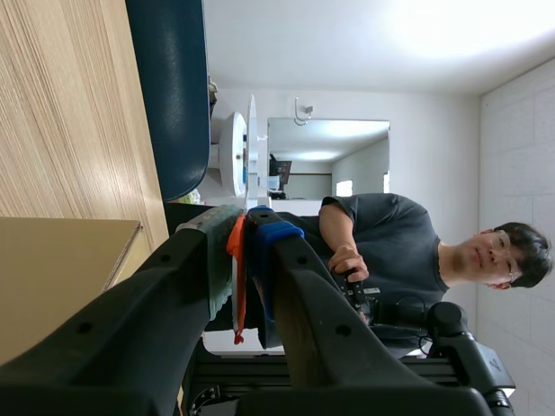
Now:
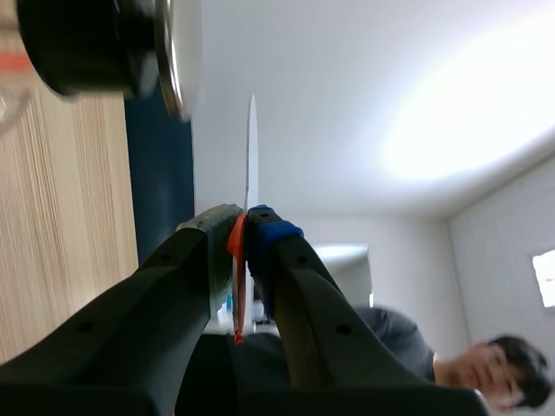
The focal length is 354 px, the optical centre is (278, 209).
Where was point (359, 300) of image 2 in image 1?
[375, 179]
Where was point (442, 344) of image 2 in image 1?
[452, 223]
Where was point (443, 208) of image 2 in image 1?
[478, 83]
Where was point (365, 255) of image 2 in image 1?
[386, 133]
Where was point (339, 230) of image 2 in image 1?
[360, 106]
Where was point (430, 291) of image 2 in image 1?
[448, 172]
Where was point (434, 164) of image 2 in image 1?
[478, 29]
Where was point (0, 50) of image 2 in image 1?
out of view
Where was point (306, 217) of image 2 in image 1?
[326, 92]
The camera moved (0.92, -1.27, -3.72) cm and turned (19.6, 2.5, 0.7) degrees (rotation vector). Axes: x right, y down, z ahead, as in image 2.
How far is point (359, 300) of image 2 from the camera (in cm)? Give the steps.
Match in image 1: (375, 179)
Lens distortion: small
Without the rotation = (375, 179) rotated by (-19.6, -2.5, -0.7) degrees = (361, 301)
Parallax in x = 361 − 359 = 2 px, too small to triangulate
Estimated depth ≈ 281.1 cm
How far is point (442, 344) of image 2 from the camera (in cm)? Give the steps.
Match in image 1: (452, 223)
Lens distortion: small
Without the rotation = (452, 223) rotated by (-19.6, -2.5, -0.7) degrees = (446, 347)
Parallax in x = 446 − 442 = 4 px, too small to triangulate
Estimated depth ≈ 255.1 cm
